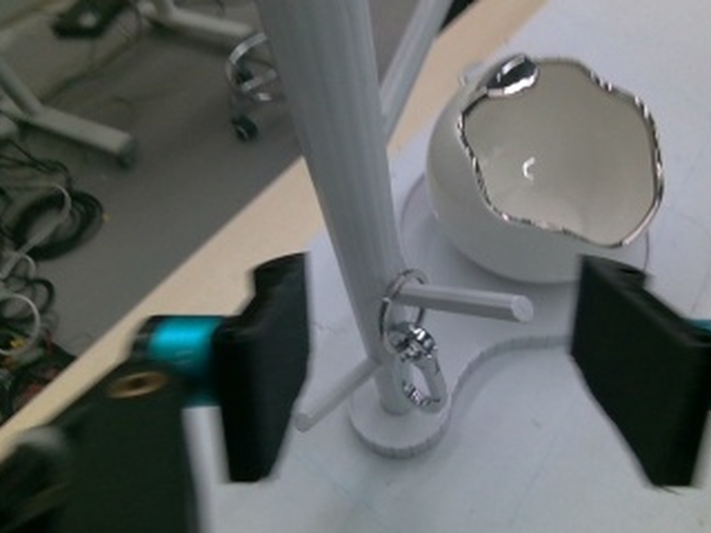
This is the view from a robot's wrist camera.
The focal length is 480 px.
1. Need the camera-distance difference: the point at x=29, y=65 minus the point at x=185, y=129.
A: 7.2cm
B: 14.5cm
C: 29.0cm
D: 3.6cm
C
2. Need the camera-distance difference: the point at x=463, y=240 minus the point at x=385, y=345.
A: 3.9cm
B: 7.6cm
B
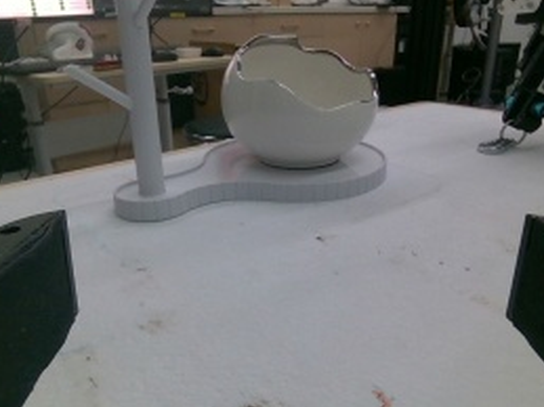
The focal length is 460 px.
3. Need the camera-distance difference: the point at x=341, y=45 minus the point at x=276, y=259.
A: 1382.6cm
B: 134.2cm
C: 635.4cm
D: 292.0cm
D
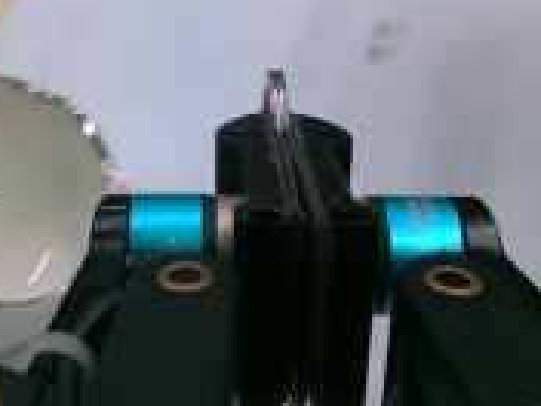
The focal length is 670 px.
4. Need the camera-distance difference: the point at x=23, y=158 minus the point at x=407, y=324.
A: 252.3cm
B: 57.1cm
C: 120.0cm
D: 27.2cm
D
